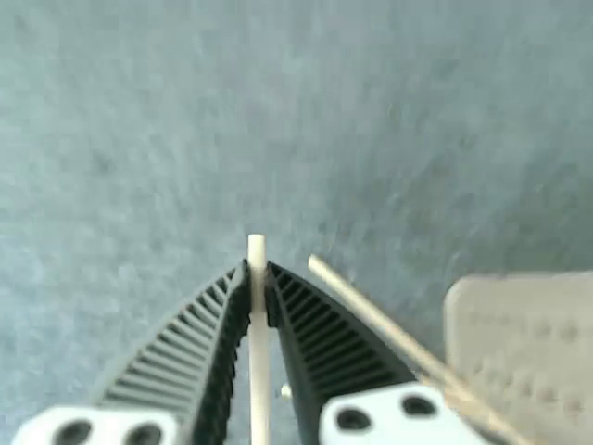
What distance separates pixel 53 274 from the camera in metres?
0.274

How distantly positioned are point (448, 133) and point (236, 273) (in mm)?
205

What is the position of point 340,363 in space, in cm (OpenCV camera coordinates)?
(1.0, 3.0, 9.1)

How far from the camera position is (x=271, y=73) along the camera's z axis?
0.944 ft

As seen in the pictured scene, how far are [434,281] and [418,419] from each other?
7.87 inches

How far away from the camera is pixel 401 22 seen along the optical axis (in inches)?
11.23

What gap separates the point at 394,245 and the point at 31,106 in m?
0.267

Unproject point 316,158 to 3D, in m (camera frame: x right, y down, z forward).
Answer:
(0.014, -0.045, 0.277)

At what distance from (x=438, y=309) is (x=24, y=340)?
263 mm

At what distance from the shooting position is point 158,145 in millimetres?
284

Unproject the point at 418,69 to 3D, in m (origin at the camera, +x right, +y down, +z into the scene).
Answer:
(0.082, -0.104, 0.280)

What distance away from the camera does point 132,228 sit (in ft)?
0.905

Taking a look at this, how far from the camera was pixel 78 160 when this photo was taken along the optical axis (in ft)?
0.938

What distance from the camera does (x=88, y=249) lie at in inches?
10.84

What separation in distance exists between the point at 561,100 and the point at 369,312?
18.4 cm

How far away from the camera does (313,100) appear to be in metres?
0.283

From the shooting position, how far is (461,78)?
278 millimetres

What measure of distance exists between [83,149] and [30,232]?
6.5 centimetres
